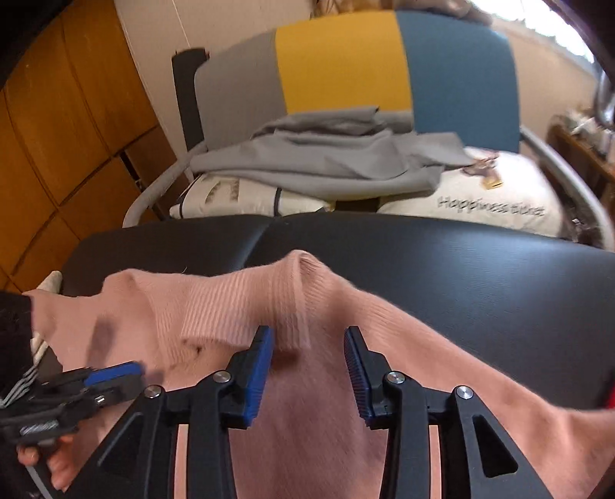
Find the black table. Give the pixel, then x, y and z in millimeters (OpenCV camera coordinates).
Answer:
(461, 269), at (135, 1, 176)

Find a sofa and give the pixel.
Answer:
[346,58]

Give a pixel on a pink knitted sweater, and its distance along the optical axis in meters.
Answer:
(315, 422), 0.117 meters

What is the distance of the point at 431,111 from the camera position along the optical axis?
48.1 centimetres

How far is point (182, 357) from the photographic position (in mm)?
156

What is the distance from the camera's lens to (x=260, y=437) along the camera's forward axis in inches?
4.59

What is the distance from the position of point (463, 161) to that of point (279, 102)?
553 mm

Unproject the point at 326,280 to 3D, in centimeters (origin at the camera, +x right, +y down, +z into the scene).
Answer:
(1.3, 0.8, 15.8)

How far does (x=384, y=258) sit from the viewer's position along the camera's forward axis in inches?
8.01

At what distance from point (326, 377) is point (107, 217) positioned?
1187 millimetres

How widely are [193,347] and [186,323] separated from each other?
0.02m

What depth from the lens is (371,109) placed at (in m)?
0.45

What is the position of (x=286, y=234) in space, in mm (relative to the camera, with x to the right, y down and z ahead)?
(-22, -36, 254)

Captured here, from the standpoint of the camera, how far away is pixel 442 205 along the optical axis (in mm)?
396

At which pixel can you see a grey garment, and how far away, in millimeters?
[327,161], 482 millimeters

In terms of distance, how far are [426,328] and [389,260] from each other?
0.08 m

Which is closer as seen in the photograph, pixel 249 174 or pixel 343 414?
pixel 343 414

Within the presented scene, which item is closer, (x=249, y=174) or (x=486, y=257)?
(x=486, y=257)

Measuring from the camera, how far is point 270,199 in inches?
20.51

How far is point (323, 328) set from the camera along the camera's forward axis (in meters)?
0.15

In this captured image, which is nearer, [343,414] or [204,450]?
[204,450]
